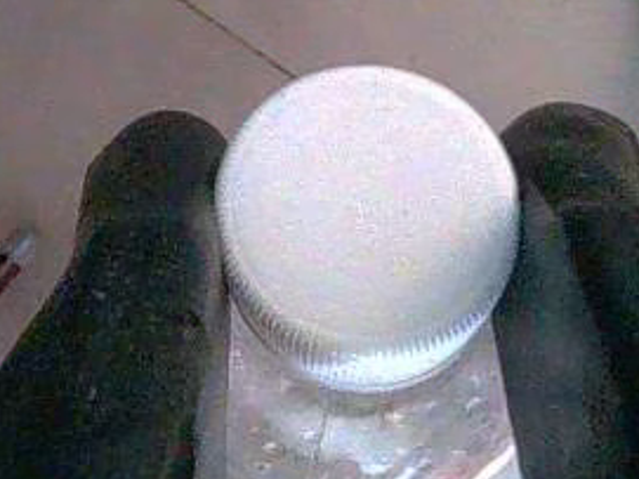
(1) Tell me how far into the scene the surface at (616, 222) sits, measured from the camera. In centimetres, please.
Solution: approx. 7.6 cm
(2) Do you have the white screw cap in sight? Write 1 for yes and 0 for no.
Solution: 1
